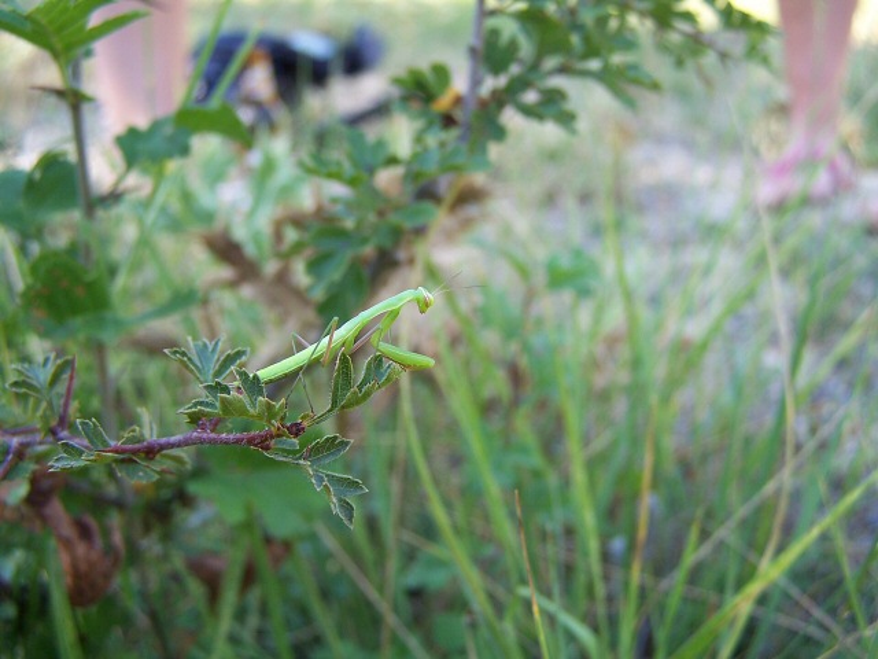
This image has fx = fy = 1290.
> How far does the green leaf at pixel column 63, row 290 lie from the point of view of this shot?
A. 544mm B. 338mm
A
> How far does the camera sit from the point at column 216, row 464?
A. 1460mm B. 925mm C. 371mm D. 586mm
D
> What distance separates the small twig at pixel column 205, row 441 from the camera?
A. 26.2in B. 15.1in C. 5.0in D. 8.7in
B
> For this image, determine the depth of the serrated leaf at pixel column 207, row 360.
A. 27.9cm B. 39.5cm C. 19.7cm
B
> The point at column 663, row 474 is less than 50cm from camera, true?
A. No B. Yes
A
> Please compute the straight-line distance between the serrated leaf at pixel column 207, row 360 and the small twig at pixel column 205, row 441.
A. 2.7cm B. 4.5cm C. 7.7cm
A
